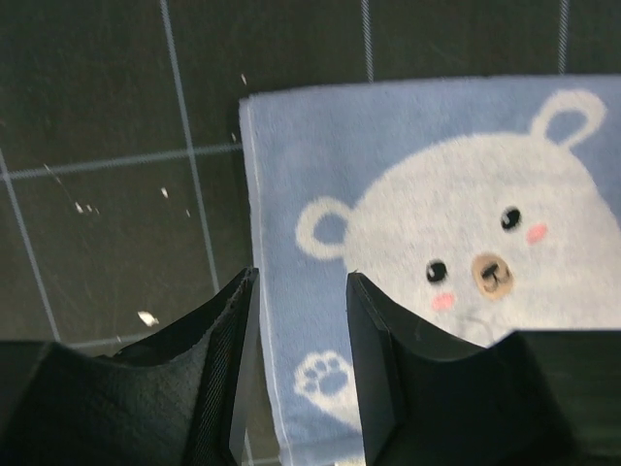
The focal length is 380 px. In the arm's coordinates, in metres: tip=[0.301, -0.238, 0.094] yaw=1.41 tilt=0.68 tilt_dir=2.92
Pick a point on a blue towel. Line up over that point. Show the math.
Blue towel: at (469, 193)
Spot straight below the gripper: (297, 240)
Gap right in the image ≈ 0.100 m
Gap up in the image ≈ 0.027 m
Image right, in the arm's axes = (cos(yaw), sin(yaw)) = (cos(1.41), sin(1.41)) = (0.160, 0.987)
Image up, in the arm's axes = (-sin(yaw), cos(yaw)) = (-0.987, 0.160)
Move = gap right × image right + gap up × image up = 0.100 × (0.160, 0.987) + 0.027 × (-0.987, 0.160) = (-0.011, 0.103) m
Goal = tip + move = (0.301, -0.238) + (-0.011, 0.103) = (0.290, -0.135) m
Distance to move = √((-0.011)² + 0.103²) = 0.104 m
Already lined up (within 0.02 m)? 0.104 ≥ 0.02, so no
